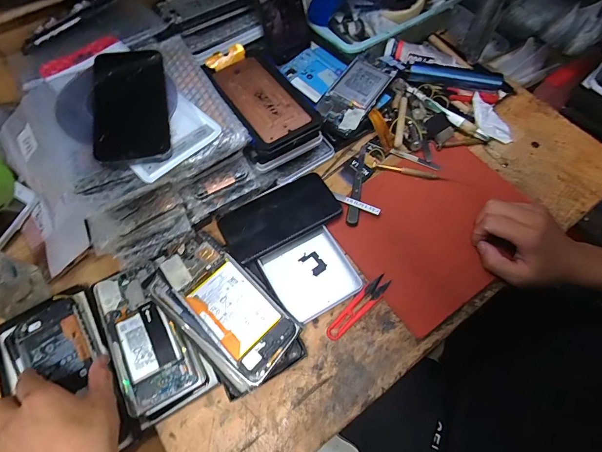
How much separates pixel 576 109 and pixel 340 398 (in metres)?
0.526

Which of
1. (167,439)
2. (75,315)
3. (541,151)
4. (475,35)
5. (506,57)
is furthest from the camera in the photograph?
(506,57)

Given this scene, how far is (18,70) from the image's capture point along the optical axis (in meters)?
0.422

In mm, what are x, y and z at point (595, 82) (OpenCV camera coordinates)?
(422, -205, 485)

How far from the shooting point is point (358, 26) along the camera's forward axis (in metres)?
0.577

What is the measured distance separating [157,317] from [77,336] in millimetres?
91

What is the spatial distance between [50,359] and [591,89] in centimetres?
77.0

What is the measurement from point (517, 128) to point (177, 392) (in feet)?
1.919

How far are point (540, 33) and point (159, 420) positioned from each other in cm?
96.9

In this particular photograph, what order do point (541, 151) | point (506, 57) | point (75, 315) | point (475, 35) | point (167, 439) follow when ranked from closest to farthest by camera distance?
point (167, 439), point (75, 315), point (541, 151), point (475, 35), point (506, 57)

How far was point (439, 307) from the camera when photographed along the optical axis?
40.8 centimetres

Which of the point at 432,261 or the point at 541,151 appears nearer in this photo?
the point at 432,261

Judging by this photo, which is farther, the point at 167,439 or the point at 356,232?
the point at 356,232

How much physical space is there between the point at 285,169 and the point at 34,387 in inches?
14.21

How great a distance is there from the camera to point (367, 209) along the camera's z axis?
1.493 feet

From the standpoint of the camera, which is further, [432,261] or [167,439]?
[432,261]

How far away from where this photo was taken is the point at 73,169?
1.078 ft

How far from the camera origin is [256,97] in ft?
1.464

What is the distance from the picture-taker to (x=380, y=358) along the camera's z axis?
38.9cm

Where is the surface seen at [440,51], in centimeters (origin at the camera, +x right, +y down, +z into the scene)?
(23.0, -28.7, 55.9)

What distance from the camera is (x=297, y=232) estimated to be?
1.447ft

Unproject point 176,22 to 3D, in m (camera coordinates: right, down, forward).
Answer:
(-0.163, -0.267, 0.446)

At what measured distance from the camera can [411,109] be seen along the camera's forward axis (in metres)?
0.527
